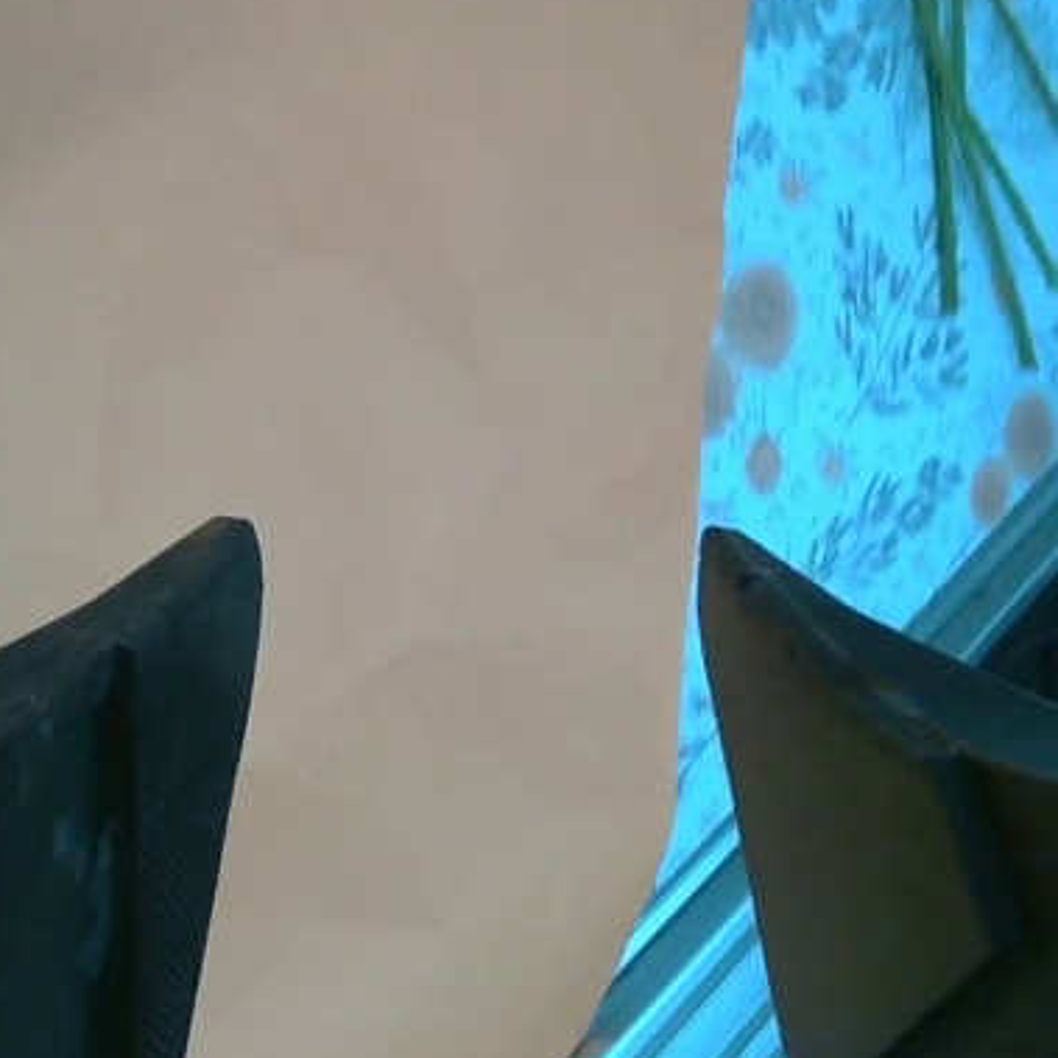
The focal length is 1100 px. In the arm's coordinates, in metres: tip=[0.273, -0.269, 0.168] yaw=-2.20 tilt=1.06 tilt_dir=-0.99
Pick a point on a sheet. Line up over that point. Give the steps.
Sheet: pixel (877, 431)
Going straight down, the gripper lands at: (155, 522)
Gap right in the picture ≈ 0.289 m
Gap up in the picture ≈ 0.035 m
Picture right, in the arm's axes = (cos(yaw), sin(yaw)) = (cos(-2.20), sin(-2.20)) = (-0.589, -0.808)
Picture up, in the arm's axes = (-sin(yaw), cos(yaw)) = (0.808, -0.589)
Move = gap right × picture right + gap up × picture up = 0.289 × (-0.589, -0.808) + 0.035 × (0.808, -0.589) = (-0.142, -0.254) m
New position = tip + move = (0.273, -0.269) + (-0.142, -0.254) = (0.131, -0.523) m
Length of the move = √((-0.142)² + (-0.254)²) = 0.291 m
Lined up to begin with (within 0.02 m)? 0.291 ≥ 0.02, so no
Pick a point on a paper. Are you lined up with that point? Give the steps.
Paper: pixel (227, 132)
Going straight down, the gripper lands at: (155, 522)
Gap right in the picture ≈ 0.014 m
Gap up in the picture ≈ 0.104 m
Picture right, in the arm's axes = (cos(yaw), sin(yaw)) = (cos(-2.20), sin(-2.20)) = (-0.589, -0.808)
Picture up, in the arm's axes = (-sin(yaw), cos(yaw)) = (0.808, -0.589)
Move = gap right × picture right + gap up × picture up = 0.014 × (-0.589, -0.808) + 0.104 × (0.808, -0.589) = (0.076, -0.073) m
New position = tip + move = (0.273, -0.269) + (0.076, -0.073) = (0.349, -0.342) m
Length of the move = √(0.076² + (-0.073)²) = 0.105 m
Lined up (within 0.02 m)? 0.105 ≥ 0.02, so no
